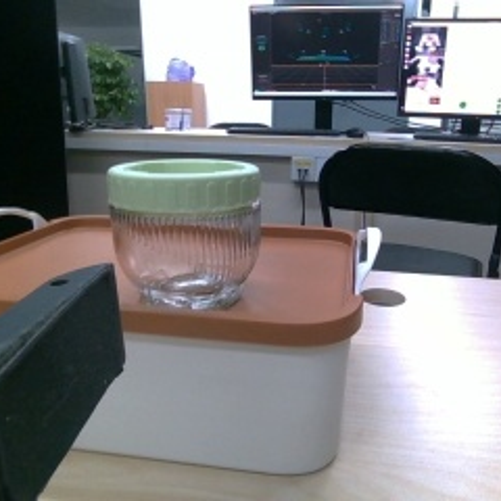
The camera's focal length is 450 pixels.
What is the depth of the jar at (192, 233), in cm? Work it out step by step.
Actual span ≈ 7.3 cm
Edge pixels: (113, 233), (259, 233)
Apparent span = 259 - 113 = 146 px
Depth = focal length · actual span / apparent span = 450 · 7.3 / 146 = 22.5 cm
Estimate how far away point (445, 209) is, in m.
1.036
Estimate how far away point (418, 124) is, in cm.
187.5
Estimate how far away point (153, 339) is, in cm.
22.5
